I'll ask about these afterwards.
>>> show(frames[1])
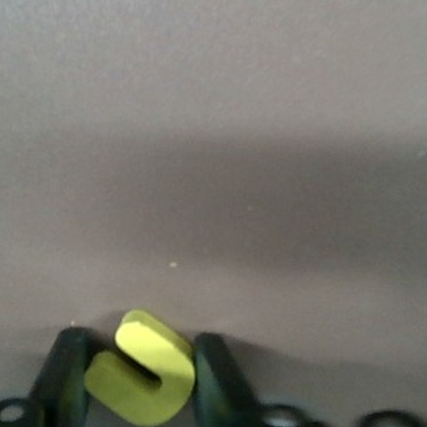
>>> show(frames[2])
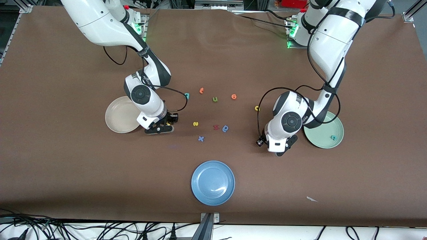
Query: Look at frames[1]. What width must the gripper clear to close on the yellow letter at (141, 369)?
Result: 2.3 centimeters
